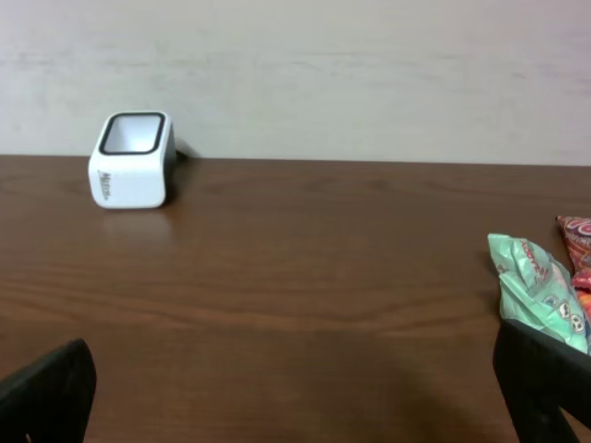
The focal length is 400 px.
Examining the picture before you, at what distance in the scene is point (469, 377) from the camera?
0.288 meters

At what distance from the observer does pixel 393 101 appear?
55.2 centimetres

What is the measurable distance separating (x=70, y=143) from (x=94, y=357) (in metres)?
0.428

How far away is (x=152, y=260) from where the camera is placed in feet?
1.293

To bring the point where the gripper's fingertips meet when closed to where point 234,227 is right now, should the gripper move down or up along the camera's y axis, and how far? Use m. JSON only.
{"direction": "up", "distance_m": 0.028}

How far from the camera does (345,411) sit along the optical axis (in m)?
0.263

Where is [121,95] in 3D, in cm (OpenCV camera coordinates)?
(-24.9, -18.0, 55.9)

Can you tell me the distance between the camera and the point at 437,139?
1.897ft

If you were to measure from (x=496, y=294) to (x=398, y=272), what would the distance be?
0.286 feet

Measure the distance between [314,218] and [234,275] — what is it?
131mm

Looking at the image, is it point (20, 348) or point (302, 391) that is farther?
point (20, 348)

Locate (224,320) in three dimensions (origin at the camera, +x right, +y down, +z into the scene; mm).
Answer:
(-59, 82, 328)

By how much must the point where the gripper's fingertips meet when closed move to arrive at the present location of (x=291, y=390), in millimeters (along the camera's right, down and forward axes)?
(0, 82, 180)

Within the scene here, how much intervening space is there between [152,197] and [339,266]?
9.17 inches

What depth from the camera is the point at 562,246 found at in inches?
16.79

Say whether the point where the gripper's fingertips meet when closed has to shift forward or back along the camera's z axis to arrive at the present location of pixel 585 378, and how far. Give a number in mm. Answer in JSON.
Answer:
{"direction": "back", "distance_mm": 26}

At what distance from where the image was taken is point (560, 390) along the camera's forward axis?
0.075 meters

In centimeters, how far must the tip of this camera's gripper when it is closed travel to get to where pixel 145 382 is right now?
22.2

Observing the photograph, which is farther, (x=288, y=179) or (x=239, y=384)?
(x=288, y=179)

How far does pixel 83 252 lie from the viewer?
0.401 metres

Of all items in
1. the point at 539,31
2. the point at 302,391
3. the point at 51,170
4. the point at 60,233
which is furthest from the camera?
the point at 51,170

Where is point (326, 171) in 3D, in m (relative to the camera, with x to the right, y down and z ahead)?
(0.045, -0.072, 0.578)

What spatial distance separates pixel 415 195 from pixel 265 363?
0.322m

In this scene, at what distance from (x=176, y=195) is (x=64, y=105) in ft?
0.776

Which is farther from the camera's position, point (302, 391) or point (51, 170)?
point (51, 170)

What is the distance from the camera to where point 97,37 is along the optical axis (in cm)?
51.9

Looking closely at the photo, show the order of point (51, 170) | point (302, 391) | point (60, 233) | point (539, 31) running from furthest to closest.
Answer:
point (51, 170)
point (539, 31)
point (60, 233)
point (302, 391)
